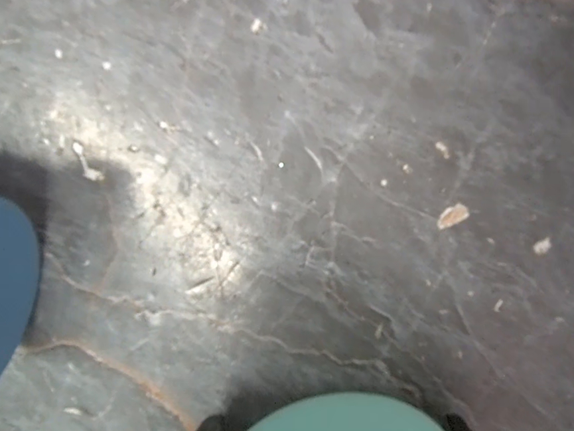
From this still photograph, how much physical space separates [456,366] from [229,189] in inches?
2.32

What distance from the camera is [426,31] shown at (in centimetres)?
8.0

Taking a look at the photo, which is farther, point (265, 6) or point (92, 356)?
point (92, 356)

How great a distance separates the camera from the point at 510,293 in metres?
0.088

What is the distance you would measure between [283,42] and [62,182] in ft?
0.174

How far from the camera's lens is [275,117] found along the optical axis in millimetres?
88

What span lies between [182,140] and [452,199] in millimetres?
55

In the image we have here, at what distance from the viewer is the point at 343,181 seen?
3.48 inches

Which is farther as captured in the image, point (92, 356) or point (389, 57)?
point (92, 356)

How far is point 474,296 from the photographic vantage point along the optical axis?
8.9 cm

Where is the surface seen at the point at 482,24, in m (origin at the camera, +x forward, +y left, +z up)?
(0.079, -0.037, 0.033)

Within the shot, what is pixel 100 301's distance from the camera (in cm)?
10.2

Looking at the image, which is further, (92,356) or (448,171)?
(92,356)

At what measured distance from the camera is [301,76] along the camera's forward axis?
0.282ft

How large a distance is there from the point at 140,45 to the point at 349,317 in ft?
0.216

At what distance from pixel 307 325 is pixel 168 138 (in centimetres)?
4.6

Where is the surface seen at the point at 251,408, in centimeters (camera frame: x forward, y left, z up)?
(10.2, 0.7, -3.9)

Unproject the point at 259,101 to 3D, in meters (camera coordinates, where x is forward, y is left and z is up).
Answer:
(0.088, 0.005, 0.021)

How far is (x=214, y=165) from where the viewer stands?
0.302ft

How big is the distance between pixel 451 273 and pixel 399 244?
0.012 metres

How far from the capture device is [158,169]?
0.094m
